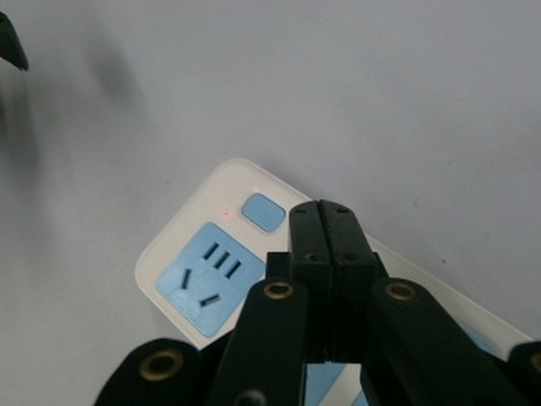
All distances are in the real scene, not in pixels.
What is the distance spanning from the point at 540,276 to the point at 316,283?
116mm

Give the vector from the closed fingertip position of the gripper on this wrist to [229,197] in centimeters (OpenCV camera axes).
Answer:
(-2.9, -0.9, 4.5)

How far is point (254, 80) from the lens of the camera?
0.223 m

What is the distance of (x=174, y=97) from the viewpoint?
0.765 ft

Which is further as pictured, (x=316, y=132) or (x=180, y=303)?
(x=316, y=132)

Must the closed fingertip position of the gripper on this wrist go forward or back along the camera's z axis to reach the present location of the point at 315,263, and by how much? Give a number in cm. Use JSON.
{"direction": "back", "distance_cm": 3.7}

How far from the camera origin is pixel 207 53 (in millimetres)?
243

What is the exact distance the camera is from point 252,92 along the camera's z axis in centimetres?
21.9

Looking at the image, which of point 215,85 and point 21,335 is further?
point 215,85

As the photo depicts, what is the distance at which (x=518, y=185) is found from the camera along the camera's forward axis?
0.515 feet

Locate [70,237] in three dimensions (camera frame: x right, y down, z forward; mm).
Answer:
(-111, 19, 206)

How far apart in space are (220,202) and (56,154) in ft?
0.472

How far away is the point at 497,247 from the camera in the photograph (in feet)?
0.486

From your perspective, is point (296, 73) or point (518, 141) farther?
point (296, 73)

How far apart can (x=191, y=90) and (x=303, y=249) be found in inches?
7.13

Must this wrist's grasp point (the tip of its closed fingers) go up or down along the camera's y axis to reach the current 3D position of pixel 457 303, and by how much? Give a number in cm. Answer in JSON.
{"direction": "down", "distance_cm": 2.6}

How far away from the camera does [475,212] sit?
0.157 meters

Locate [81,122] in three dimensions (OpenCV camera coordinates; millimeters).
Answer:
(-124, -53, 244)

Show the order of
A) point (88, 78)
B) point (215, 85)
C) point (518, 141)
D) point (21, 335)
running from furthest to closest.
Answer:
point (88, 78) → point (215, 85) → point (21, 335) → point (518, 141)

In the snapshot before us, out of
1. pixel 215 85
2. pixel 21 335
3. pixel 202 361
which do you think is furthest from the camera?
pixel 215 85

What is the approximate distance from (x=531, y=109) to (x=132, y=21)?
27.0cm

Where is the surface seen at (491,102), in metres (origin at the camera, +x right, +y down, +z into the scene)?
(0.109, -0.050, 0.177)

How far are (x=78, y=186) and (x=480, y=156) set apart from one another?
0.718ft

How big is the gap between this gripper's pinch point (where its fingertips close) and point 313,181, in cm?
7.4

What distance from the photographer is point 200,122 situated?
0.717 feet

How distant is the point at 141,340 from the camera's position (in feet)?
0.560
